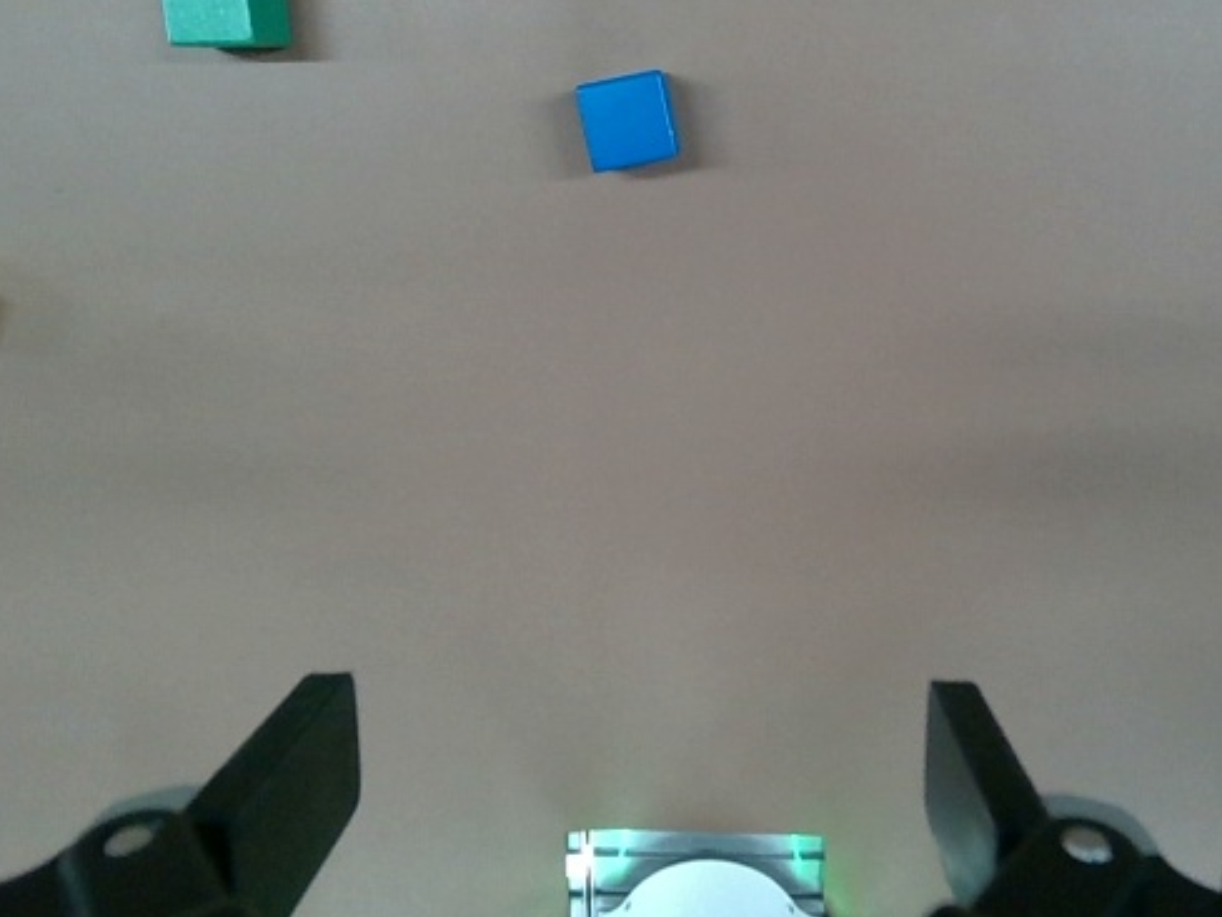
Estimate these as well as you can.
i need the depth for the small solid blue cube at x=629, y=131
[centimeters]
55.1
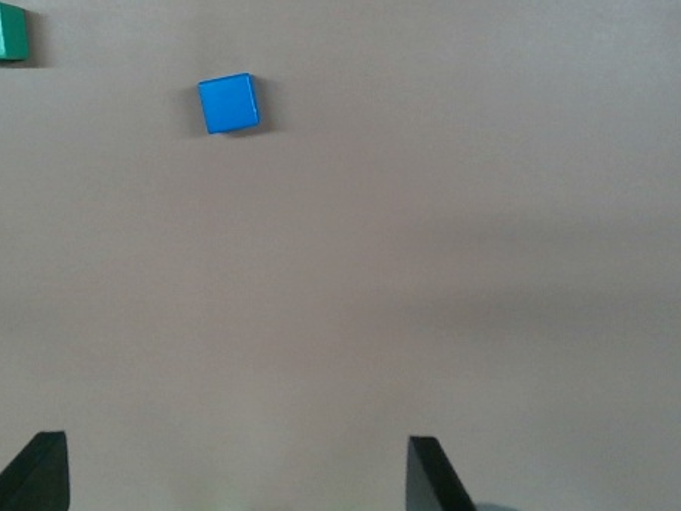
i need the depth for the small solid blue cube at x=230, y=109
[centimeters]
55.0
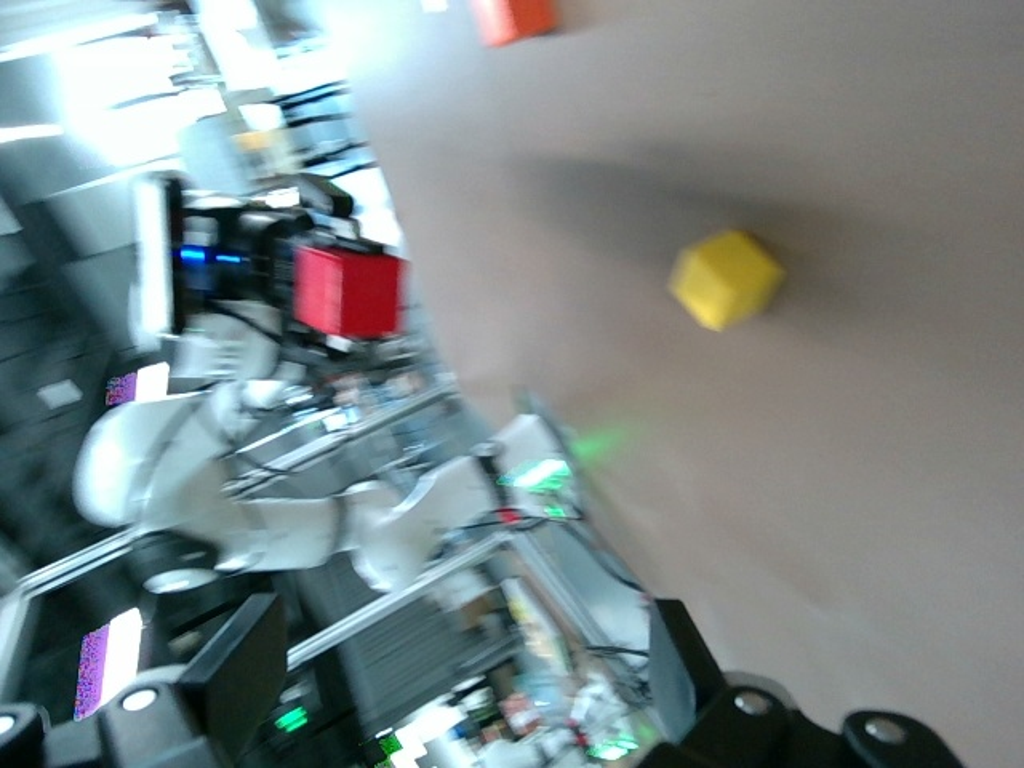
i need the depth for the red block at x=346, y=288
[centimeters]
40.1
